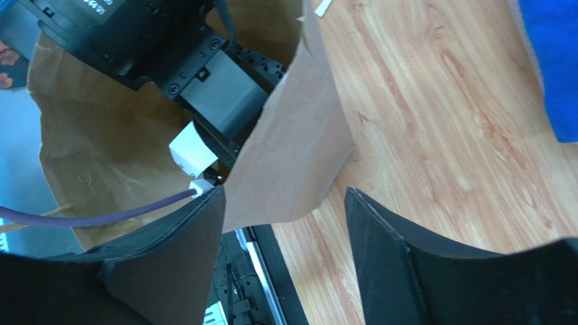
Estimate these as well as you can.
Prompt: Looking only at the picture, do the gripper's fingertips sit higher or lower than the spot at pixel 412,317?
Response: higher

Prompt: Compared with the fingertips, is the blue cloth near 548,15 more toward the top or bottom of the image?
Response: top

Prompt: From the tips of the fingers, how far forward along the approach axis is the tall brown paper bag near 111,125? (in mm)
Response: roughly 142 millimetres

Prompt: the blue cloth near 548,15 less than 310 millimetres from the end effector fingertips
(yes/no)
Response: no

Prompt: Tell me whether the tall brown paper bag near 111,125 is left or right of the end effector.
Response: left

